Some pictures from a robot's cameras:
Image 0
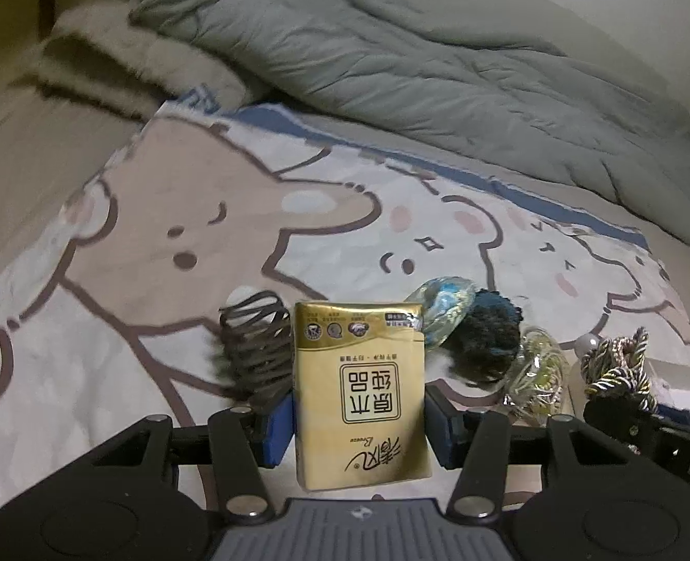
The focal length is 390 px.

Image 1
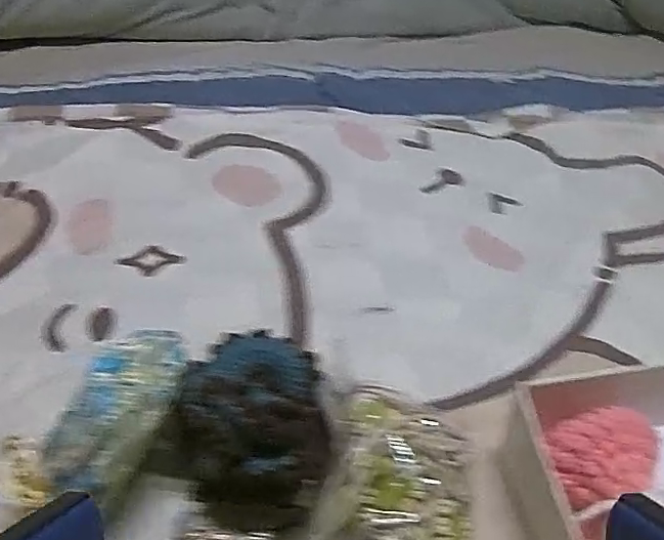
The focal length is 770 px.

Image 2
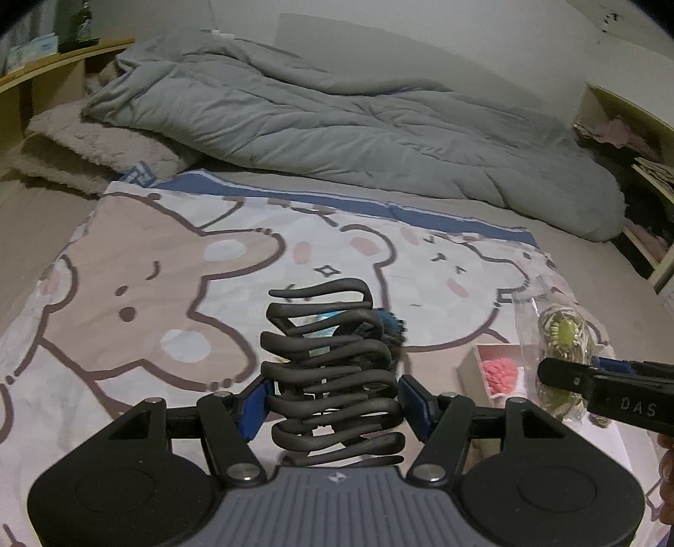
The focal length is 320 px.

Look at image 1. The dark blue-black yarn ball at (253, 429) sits 305 mm from the camera.
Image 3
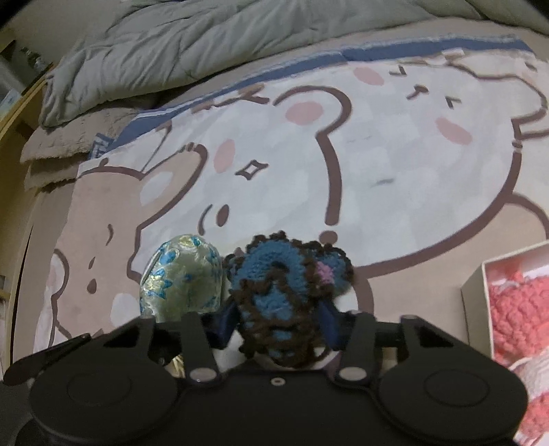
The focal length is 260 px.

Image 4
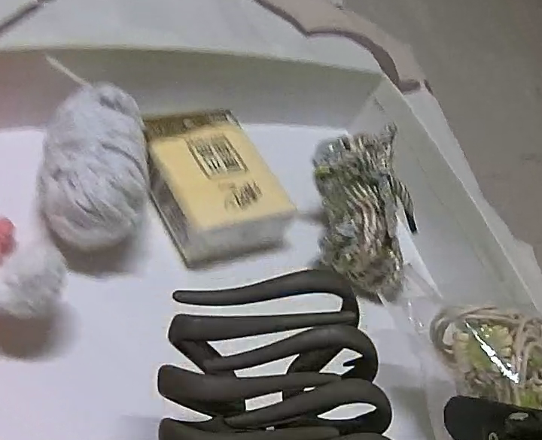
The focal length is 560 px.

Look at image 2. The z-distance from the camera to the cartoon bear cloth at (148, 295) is 363 mm.
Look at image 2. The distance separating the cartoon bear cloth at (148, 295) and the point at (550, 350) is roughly 437 mm.
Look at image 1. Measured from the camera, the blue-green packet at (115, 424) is 284 mm away.
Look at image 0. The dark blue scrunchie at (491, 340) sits 319 mm from the camera.
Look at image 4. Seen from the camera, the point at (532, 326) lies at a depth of 207 mm.
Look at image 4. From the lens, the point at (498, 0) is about 803 mm away.
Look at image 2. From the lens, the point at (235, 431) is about 77 mm away.
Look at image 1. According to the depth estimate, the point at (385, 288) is 459 mm from the camera.
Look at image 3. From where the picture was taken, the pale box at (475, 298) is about 119 mm away.
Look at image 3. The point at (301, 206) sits 225 mm from the camera.
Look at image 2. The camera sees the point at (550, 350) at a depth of 174 mm.
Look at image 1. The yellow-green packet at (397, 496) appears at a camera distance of 304 mm.
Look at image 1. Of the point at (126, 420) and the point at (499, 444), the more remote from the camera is the point at (499, 444).
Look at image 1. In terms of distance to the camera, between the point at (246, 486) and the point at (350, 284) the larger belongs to the point at (350, 284).
